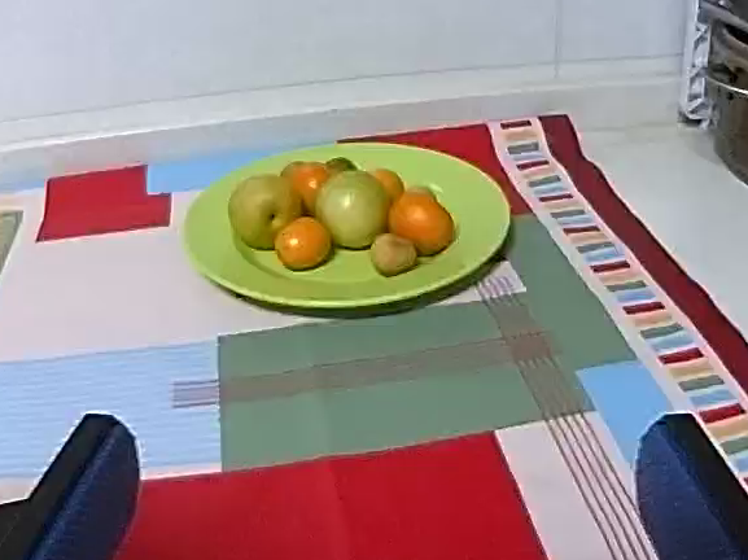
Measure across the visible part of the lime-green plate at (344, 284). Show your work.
True span ≈ 21.7 cm
Edge pixels: (184, 237), (509, 219)
Span in the image = √((509 − 184)² + (237 − 219)²) = 325 px
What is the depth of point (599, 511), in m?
0.329
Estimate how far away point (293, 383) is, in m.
0.418
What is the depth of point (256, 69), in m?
0.644
